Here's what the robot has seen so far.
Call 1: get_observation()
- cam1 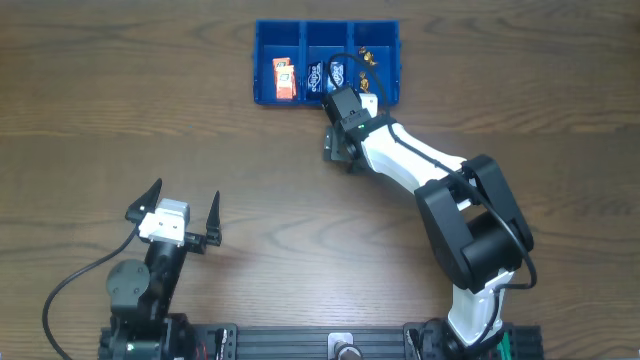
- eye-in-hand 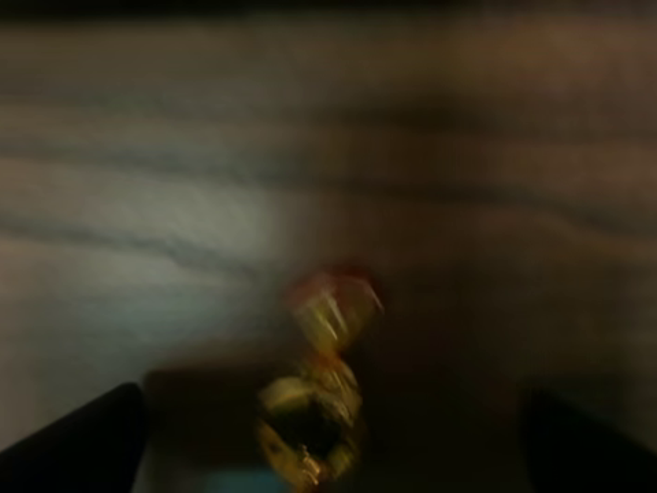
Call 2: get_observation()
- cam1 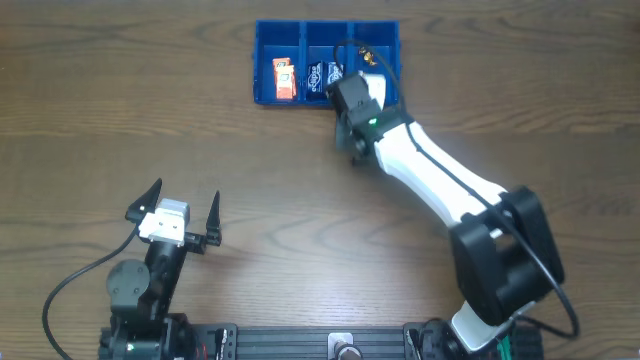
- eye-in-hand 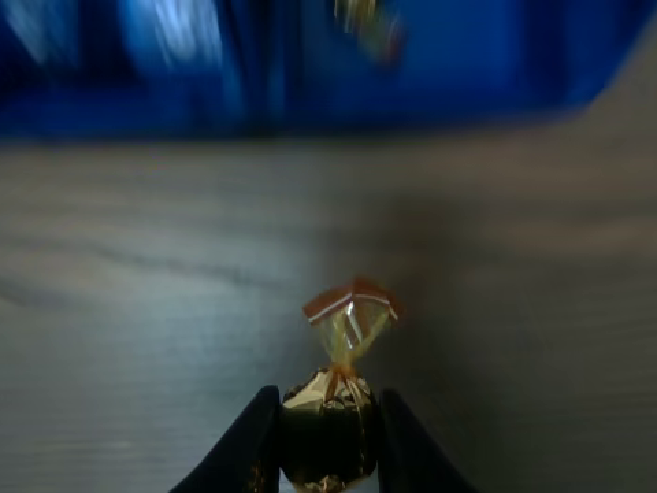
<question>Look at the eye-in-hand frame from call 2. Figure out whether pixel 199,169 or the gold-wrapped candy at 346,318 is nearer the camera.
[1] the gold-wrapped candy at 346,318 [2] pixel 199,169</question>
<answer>[1] the gold-wrapped candy at 346,318</answer>
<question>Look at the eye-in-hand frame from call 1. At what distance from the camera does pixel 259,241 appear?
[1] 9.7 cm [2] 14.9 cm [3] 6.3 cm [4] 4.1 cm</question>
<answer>[1] 9.7 cm</answer>
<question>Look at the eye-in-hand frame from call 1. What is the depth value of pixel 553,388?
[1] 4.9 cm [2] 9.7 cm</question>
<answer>[2] 9.7 cm</answer>
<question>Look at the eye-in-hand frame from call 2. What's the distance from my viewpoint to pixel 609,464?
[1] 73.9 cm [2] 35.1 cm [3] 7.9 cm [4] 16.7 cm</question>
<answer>[4] 16.7 cm</answer>
